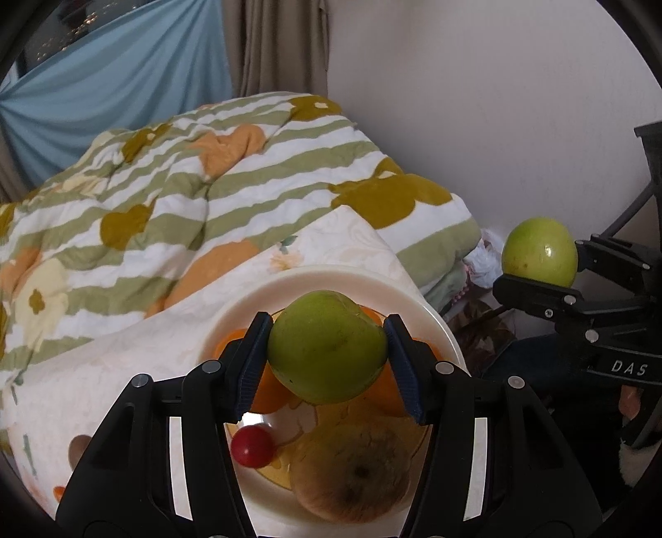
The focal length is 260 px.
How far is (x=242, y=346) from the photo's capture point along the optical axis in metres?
0.087

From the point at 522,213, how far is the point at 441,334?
20.73 inches

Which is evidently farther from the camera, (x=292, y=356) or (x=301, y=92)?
(x=301, y=92)

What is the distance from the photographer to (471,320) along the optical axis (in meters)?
0.701

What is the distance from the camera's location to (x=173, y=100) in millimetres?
914

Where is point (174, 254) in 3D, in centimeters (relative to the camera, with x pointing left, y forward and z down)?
(27.9, 40.1, 0.2)

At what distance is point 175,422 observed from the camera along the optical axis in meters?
0.145

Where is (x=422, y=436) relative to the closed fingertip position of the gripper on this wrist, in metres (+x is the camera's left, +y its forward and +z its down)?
(-0.070, 0.015, 0.103)

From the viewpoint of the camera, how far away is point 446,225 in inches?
15.95

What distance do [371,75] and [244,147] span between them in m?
0.532

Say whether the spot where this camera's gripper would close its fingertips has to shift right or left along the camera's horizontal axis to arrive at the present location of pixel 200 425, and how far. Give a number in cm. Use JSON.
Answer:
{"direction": "left", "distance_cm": 3.3}

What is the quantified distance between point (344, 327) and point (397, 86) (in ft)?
2.750

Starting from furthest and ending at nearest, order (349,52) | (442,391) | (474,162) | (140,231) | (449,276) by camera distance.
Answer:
(349,52) > (474,162) > (449,276) > (140,231) > (442,391)

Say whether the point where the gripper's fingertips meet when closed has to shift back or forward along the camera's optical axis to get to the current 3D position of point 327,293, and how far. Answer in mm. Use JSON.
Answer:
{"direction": "back", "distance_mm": 21}

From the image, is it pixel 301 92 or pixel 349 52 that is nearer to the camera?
pixel 349 52

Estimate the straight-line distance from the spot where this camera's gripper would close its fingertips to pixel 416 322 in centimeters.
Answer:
9.0

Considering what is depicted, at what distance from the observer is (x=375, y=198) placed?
1.426 feet

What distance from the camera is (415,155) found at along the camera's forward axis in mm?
760

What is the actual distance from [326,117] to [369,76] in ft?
0.824

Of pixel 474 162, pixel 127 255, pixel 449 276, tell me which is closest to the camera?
pixel 127 255

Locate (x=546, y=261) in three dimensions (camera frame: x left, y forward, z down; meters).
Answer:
(-0.114, 0.097, 0.004)

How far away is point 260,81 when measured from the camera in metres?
0.959

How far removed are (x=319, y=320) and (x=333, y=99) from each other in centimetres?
119.4

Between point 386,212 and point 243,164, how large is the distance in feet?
1.374

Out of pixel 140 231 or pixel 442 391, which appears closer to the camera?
pixel 442 391

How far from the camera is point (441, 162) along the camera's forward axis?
673mm

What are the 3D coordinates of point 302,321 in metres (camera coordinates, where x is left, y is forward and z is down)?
(0.010, 0.095, 0.026)
